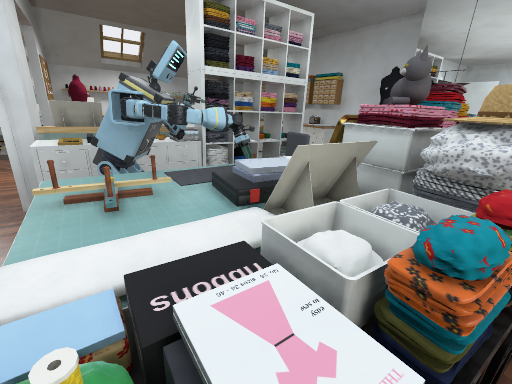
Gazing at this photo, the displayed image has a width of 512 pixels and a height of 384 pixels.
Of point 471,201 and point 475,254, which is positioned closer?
point 475,254

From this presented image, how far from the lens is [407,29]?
371.5cm

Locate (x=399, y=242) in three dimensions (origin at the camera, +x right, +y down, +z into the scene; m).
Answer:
(0.324, 0.114, 0.565)

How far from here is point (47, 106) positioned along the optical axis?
13.232 ft

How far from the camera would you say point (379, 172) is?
1024 millimetres

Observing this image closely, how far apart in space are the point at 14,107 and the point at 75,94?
7.702 feet

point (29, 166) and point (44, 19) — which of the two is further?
point (44, 19)

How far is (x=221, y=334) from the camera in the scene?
274 mm

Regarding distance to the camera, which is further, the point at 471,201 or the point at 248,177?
the point at 248,177

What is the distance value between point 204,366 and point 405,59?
476.6 centimetres

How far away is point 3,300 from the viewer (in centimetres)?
40.5

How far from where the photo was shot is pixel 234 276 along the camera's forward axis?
434 mm

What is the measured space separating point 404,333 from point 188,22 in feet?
10.127

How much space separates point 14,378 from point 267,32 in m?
3.275

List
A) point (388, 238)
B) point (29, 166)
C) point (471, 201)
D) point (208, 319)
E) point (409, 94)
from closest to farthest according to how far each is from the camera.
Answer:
point (208, 319)
point (388, 238)
point (471, 201)
point (409, 94)
point (29, 166)

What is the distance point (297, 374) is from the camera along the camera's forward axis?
23.7cm

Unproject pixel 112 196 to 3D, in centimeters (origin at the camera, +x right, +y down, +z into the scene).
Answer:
(-47.8, 1.5, 83.4)

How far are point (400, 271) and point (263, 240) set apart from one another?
28.1 cm

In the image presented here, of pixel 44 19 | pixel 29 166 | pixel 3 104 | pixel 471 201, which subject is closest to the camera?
pixel 471 201

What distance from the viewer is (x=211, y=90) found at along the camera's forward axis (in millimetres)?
2630

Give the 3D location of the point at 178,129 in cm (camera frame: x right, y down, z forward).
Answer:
(-64.2, -51.8, 207.5)

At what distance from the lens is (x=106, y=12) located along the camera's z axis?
13.656ft

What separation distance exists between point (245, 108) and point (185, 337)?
292.7cm
